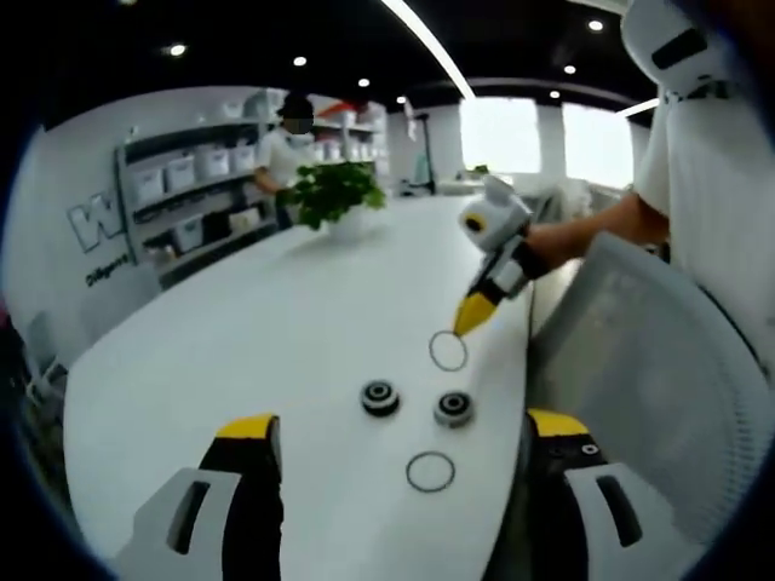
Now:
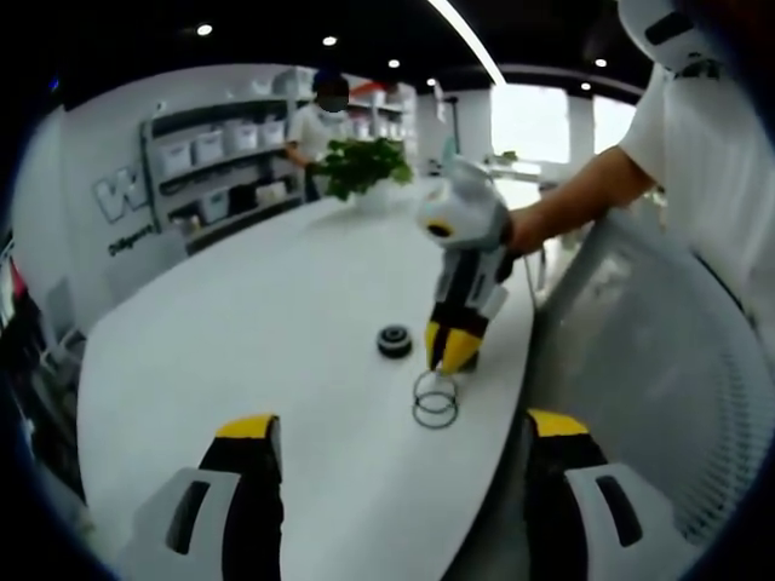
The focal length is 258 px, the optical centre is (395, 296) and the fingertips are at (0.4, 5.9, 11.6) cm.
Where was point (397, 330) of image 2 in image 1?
[380, 387]
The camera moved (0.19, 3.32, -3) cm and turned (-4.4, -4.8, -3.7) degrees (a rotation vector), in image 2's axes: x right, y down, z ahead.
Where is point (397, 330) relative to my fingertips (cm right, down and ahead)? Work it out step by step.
Same point in image 1: (380, 387)
Lens distortion: too large to triangulate
Estimated depth ≈ 31.3 cm
Right of the camera = (x - centre x) × depth / focal length = (397 - 395) × 31.3 / 258 = 0.2 cm
Down from the camera = (y - centre y) × depth / focal length = (330 - 296) × 31.3 / 258 = 4.1 cm
From the fingertips = (right, down, depth) - fingertips = (0.2, 4.1, 31.3) - (0.4, 5.9, 11.6) = (-0.2, -1.8, 19.7) cm
Between the fingers? no
